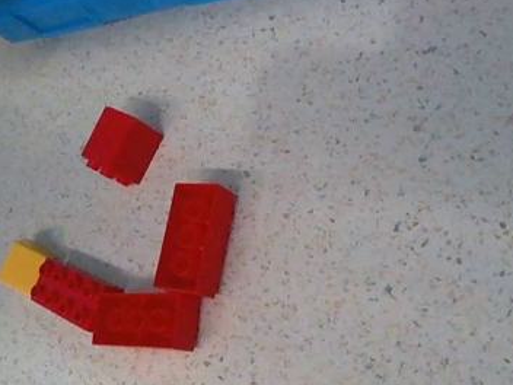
### Does the small square red brick at (123, 146) fall inside the left half of the frame?
yes

### Which of the long red brick at (196, 238) or the small yellow brick at (24, 267) would come nearer the other if slid leftward in the camera's view?
the long red brick

### If the small yellow brick at (24, 267) were knocked directly away from the small square red brick at (123, 146), would it slide toward the right or left edge of the picture?
left

